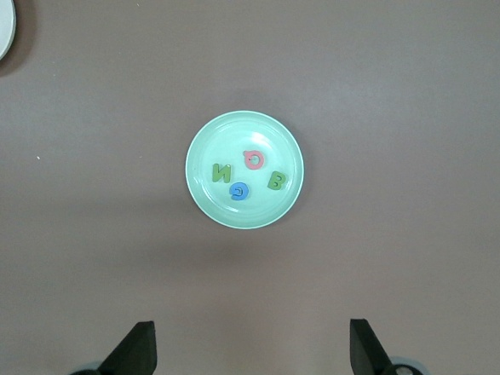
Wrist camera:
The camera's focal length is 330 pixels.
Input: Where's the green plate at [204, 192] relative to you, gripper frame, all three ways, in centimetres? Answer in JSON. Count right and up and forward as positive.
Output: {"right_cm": -10.6, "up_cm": 3.6, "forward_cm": 41.6}
